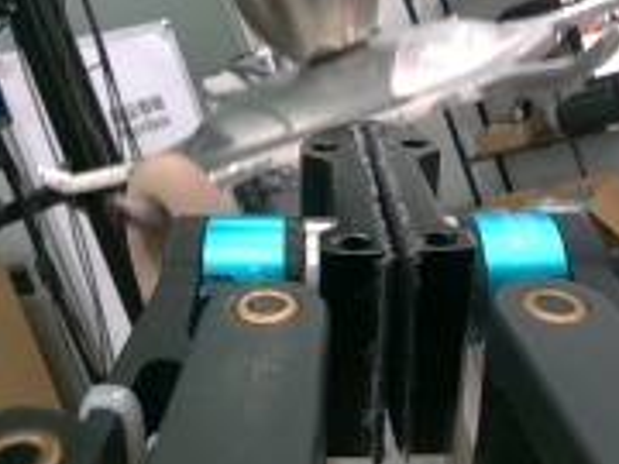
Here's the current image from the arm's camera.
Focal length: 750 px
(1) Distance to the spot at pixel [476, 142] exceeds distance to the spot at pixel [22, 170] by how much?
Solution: 1.74 m
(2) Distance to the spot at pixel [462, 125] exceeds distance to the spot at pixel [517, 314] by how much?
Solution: 3.21 m
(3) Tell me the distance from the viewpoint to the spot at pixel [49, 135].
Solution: 1.44 m
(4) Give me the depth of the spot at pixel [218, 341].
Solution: 0.06 m
